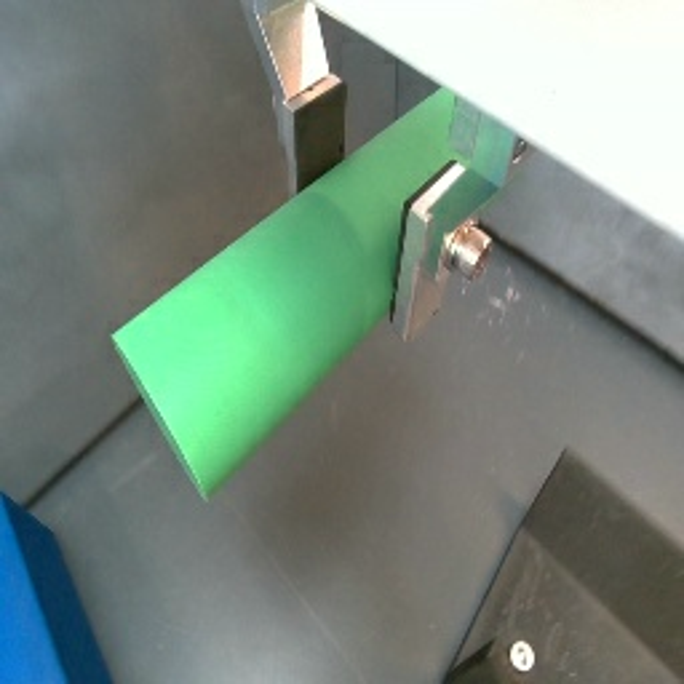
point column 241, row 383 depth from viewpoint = 11.4 centimeters
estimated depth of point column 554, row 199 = 31.5 centimeters
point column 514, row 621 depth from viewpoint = 20.6 centimeters
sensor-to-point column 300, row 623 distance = 21.2 centimeters
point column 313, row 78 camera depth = 14.3 centimeters
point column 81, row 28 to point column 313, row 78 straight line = 18.8 centimeters
